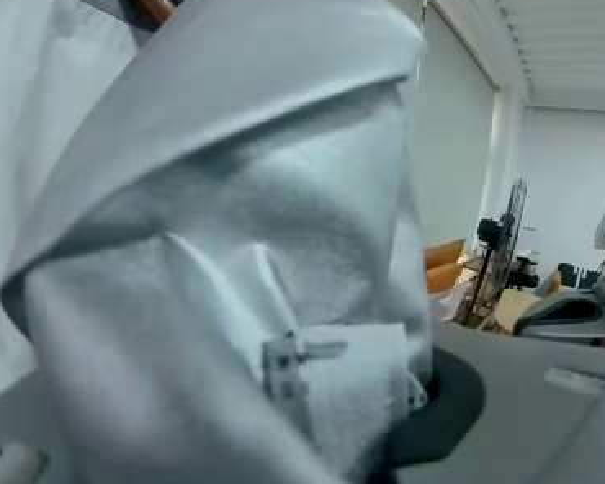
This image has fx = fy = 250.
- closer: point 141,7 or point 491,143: point 141,7
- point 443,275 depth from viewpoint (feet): 4.4
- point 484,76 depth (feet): 6.1
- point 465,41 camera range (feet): 4.7
